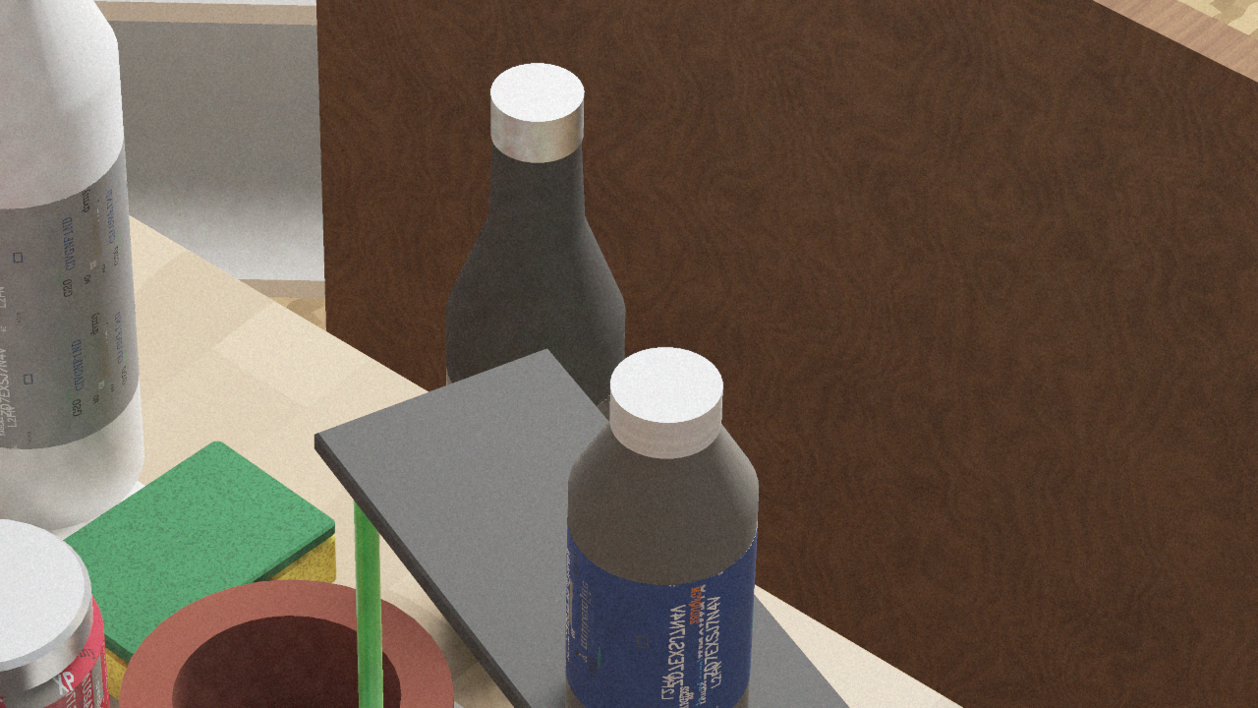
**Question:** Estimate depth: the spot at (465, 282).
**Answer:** 1.62 metres

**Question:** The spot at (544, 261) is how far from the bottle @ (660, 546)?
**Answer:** 0.30 metres

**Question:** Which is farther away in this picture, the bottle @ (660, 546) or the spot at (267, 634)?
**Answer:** The spot at (267, 634)

